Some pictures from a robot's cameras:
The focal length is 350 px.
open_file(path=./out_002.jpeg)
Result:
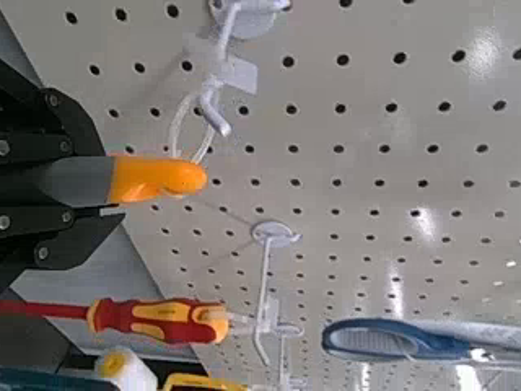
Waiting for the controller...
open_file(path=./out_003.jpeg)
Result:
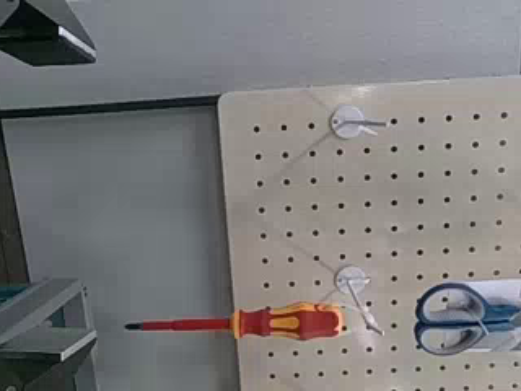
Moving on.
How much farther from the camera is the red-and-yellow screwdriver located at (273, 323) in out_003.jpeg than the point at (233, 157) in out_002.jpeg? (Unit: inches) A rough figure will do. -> 3 inches
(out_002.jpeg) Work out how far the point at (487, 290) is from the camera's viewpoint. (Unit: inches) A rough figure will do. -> approx. 12 inches
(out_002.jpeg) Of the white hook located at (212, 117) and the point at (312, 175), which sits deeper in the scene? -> the point at (312, 175)
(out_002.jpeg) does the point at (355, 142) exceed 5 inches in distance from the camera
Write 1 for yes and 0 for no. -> 1
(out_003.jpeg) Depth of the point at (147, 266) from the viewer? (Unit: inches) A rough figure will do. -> approx. 17 inches
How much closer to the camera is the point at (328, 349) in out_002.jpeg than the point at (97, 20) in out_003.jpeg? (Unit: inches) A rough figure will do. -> 6 inches
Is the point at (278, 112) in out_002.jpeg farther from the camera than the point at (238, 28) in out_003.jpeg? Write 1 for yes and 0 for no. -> 0
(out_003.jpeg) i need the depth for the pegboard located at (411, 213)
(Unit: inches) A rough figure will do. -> approx. 15 inches
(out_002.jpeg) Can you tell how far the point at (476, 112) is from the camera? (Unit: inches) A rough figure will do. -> approx. 8 inches
